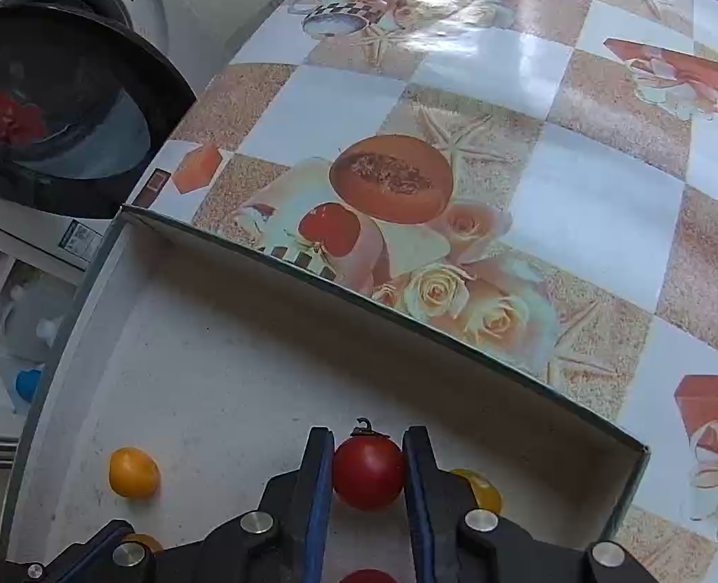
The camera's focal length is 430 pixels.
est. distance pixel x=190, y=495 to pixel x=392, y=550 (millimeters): 82
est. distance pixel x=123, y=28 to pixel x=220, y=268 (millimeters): 337
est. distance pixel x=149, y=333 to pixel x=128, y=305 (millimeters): 19
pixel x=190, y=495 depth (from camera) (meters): 0.144
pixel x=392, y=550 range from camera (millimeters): 120
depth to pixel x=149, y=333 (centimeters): 17.5
